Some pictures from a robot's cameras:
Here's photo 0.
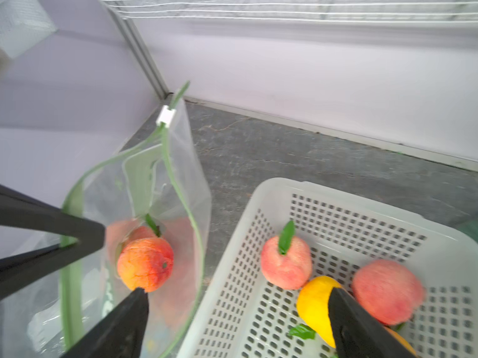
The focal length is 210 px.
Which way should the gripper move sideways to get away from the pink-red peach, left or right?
left
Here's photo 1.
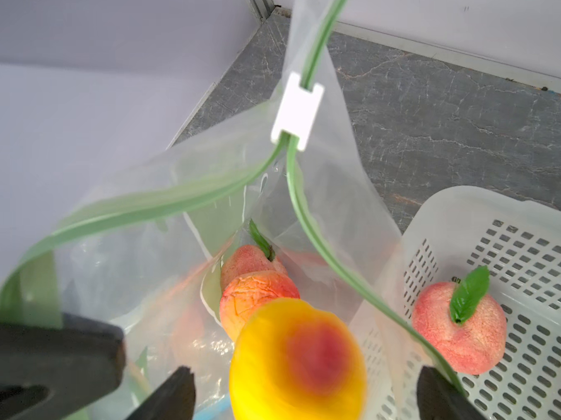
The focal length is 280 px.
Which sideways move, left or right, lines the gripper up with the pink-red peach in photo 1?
right
